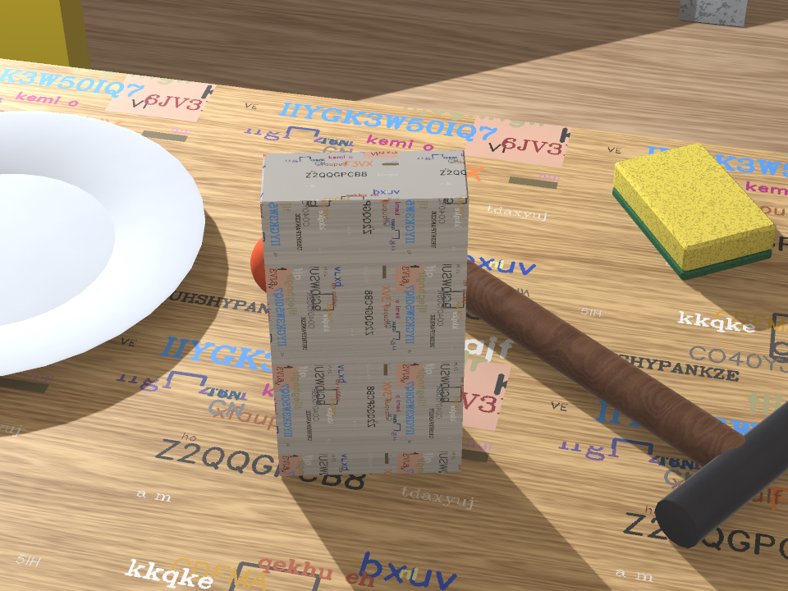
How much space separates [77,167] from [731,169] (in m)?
0.41

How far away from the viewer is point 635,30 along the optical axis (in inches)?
114.36

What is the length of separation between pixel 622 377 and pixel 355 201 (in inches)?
8.09

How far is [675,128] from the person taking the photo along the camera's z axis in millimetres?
2676

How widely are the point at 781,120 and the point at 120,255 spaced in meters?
1.90

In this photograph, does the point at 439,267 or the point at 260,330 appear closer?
the point at 439,267

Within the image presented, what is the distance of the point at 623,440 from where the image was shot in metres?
0.87

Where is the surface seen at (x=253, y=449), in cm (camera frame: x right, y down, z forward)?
(-7.3, 7.9, 86.6)

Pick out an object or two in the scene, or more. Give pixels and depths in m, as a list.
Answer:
- hammer (649, 407): 0.857 m

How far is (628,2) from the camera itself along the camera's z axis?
298.0 centimetres

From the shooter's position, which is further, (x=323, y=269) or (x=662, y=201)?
(x=662, y=201)

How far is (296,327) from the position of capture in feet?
2.58

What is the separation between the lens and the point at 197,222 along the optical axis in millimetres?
989

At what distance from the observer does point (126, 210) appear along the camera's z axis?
1.01 m

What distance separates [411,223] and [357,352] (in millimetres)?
81

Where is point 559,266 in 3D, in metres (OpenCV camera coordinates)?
(0.097, -0.017, 0.979)

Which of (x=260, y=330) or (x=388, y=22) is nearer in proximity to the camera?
(x=260, y=330)

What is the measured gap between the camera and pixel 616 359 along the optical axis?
2.883 feet
